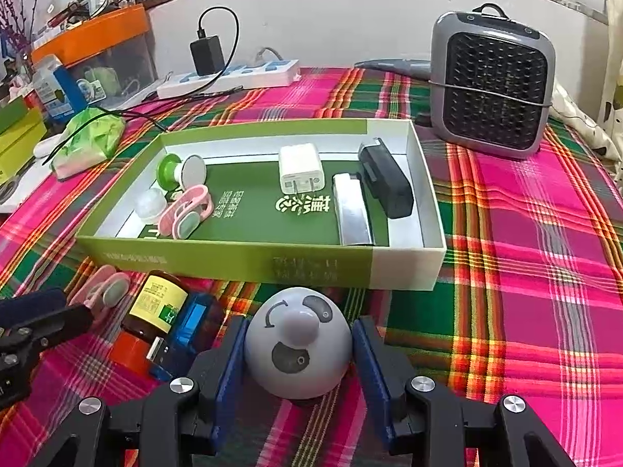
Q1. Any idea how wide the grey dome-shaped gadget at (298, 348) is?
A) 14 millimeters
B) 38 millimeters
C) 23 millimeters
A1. B)

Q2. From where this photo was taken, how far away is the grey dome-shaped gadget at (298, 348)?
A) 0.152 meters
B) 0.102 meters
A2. B)

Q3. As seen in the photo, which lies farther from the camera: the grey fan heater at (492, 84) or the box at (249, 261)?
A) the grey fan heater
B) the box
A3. A)

